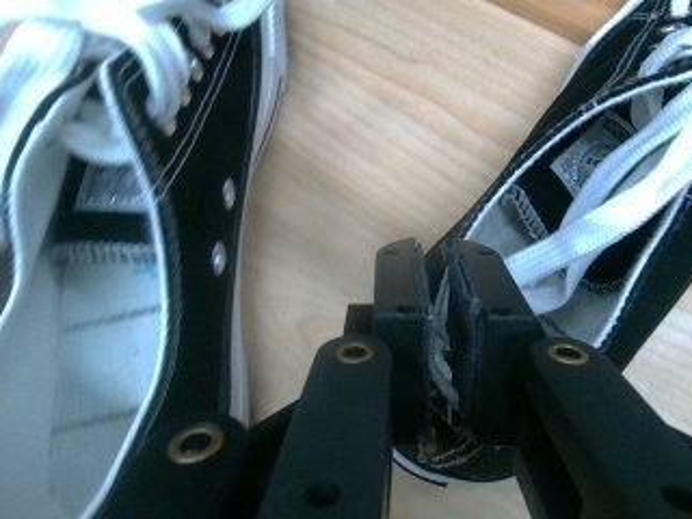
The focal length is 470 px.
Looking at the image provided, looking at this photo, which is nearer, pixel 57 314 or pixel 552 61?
pixel 57 314

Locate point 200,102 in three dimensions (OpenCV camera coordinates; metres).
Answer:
(-0.042, -0.046, 0.141)

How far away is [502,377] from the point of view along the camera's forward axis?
0.08 metres

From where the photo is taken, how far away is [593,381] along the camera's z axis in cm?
6.3

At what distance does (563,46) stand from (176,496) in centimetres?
24.9

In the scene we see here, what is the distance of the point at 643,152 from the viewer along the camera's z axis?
110mm

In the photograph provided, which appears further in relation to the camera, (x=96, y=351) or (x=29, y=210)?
(x=96, y=351)

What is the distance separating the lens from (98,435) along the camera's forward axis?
0.15 m

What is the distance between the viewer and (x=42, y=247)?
0.14 meters

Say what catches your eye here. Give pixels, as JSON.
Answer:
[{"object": "thin heel wall", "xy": [446, 325]}]

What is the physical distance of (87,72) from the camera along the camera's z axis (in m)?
0.12

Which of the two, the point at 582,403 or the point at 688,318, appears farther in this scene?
the point at 688,318

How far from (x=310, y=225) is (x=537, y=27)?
15.6cm

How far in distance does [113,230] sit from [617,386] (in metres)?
0.14

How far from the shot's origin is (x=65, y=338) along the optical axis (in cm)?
15.9

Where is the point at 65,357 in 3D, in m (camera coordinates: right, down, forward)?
(-0.089, 0.032, 0.159)

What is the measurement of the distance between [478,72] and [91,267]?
0.18m

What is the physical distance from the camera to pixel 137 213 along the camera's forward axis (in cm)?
15.2
